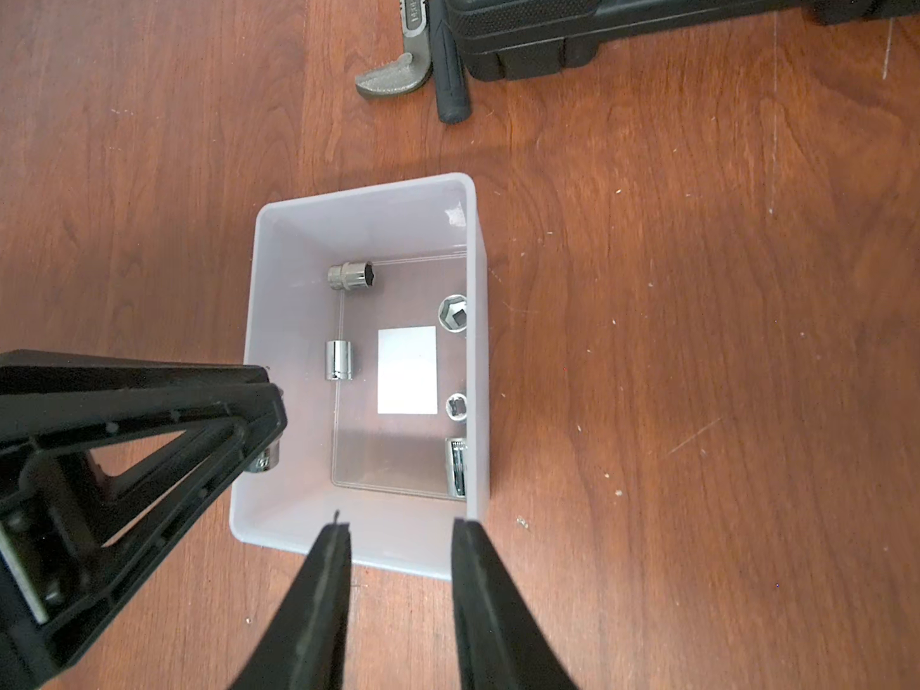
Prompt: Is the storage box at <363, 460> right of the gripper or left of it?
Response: The storage box at <363, 460>? left.

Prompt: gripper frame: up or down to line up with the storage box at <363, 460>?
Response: To aim directly at the storage box at <363, 460>, the end effector must shift, in its own frame, down.

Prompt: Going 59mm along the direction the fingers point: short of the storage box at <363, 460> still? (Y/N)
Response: Y

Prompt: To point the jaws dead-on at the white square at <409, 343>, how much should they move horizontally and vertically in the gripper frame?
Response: It's 1mm right and 39mm down in the gripper's frame.

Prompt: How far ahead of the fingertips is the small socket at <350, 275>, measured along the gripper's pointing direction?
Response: Approx. 168mm.

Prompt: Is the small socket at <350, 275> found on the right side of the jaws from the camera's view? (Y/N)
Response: N

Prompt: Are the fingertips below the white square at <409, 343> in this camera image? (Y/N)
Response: Y.

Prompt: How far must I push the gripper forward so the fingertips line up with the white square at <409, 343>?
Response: Something like 149mm.

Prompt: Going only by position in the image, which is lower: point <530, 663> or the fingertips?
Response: In the image, point <530, 663> appears lower than the fingertips.

